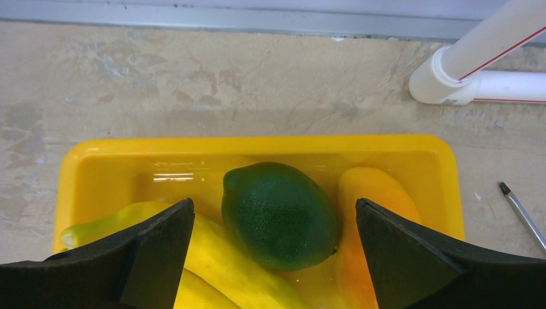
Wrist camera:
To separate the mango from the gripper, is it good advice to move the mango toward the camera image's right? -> yes
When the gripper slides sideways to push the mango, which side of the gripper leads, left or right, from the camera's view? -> right
